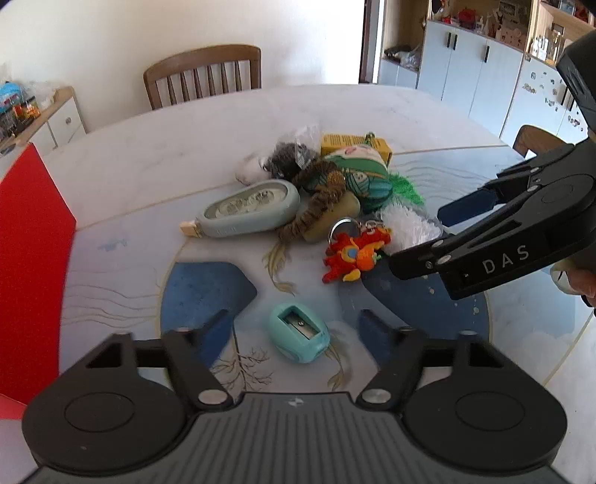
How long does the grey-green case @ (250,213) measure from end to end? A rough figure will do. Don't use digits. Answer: Nine centimetres.
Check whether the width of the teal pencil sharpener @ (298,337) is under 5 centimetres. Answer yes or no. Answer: Yes.
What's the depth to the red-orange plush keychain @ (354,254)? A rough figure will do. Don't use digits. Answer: Nineteen centimetres.
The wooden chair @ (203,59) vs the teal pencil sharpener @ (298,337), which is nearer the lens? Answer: The teal pencil sharpener.
